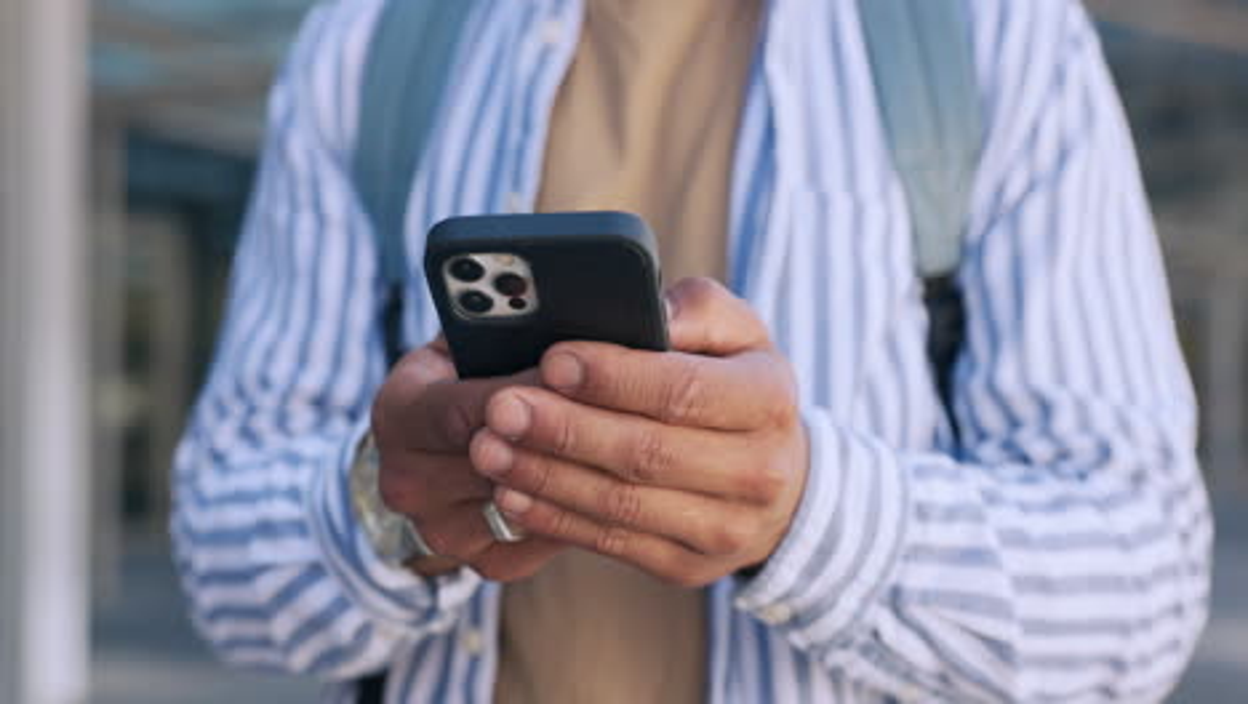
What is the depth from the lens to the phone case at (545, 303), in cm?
85.8
